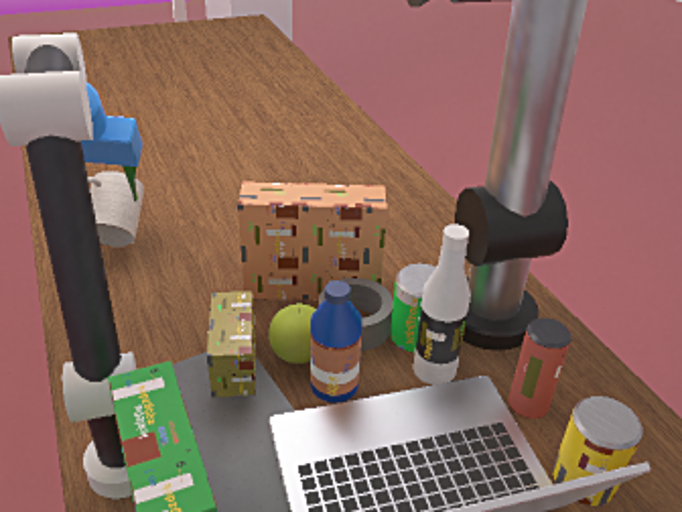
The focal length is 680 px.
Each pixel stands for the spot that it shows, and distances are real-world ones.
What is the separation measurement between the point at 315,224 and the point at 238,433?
0.307 meters

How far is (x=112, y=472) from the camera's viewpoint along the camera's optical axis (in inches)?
29.41

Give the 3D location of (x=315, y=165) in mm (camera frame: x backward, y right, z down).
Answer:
(-1393, -50, -184)

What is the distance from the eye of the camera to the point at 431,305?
0.840 meters

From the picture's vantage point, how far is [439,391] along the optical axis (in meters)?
0.885

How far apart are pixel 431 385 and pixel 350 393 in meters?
0.114

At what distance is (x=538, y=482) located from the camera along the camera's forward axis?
77.4 centimetres

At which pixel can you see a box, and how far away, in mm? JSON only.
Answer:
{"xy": [232, 344], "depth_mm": 855}

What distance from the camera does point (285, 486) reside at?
30.09 inches

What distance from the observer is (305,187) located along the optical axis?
98.6 cm

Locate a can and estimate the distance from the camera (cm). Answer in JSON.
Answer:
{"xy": [597, 443], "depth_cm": 70.5}

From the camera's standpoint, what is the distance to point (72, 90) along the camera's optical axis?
0.584m

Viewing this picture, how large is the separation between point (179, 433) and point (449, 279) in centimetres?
38.9

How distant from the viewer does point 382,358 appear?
94.9 cm

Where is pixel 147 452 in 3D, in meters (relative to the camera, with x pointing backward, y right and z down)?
(-0.546, -0.155, 0.158)
